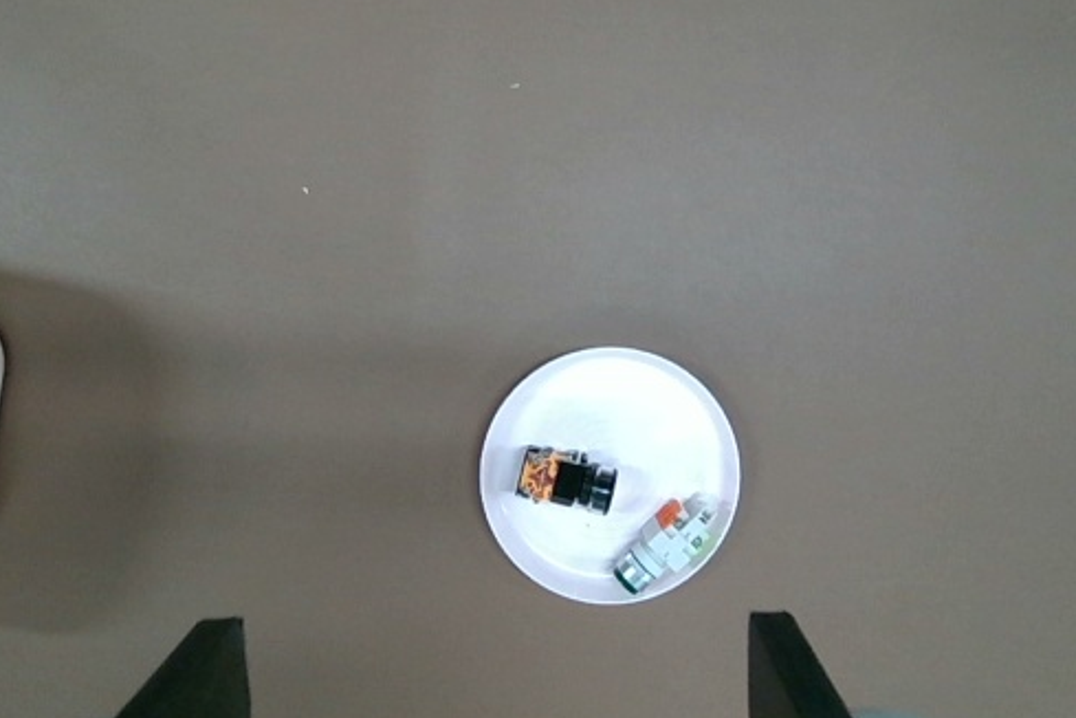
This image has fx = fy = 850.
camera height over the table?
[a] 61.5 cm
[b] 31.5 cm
a
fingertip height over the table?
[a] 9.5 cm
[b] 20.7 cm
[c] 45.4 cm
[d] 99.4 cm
c
